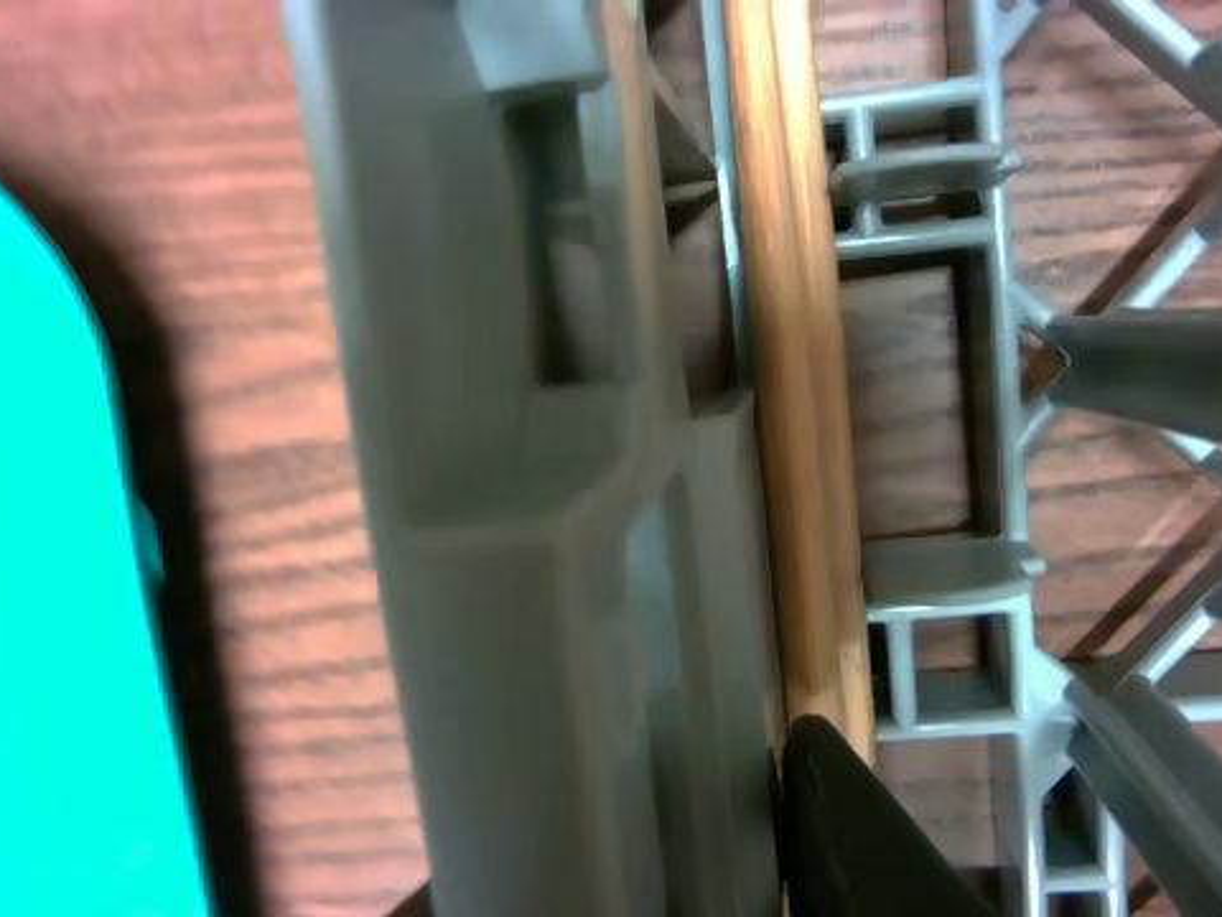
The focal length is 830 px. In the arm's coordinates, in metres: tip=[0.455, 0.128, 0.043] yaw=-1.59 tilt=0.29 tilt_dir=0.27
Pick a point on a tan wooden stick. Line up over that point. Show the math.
Tan wooden stick: at (777, 304)
Spot straight below the gripper: (719, 617)
Gap right in the image: about 0.009 m
Gap up in the image: about 0.051 m
Image right, in the arm's axes = (cos(yaw), sin(yaw)) = (cos(-1.59), sin(-1.59)) = (-0.019, -1.000)
Image up, in the arm's axes = (-sin(yaw), cos(yaw)) = (1.000, -0.019)
Move = gap right * image right + gap up * image up = 0.009 * (-0.019, -1.000) + 0.051 * (1.000, -0.019) = (0.051, -0.010) m
New position = tip + move = (0.455, 0.128) + (0.051, -0.010) = (0.506, 0.118) m
Distance to move = sqrt(0.051^2 + (-0.010)^2) = 0.052 m
Lined up to begin with (within 0.02 m)? 0.052 >= 0.02, so no
